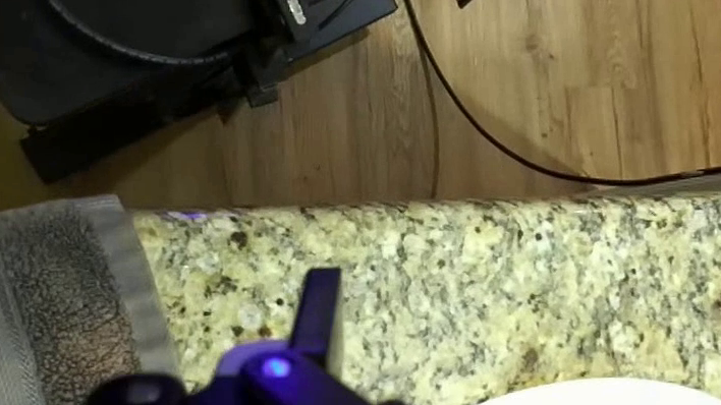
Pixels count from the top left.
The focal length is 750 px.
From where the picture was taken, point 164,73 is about 18.1 inches away.
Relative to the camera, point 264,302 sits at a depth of 13.6 inches.
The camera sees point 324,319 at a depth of 5.2 inches.
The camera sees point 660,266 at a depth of 16.3 inches.
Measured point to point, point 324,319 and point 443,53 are 55.1 inches apart.
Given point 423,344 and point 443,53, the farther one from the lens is point 443,53.
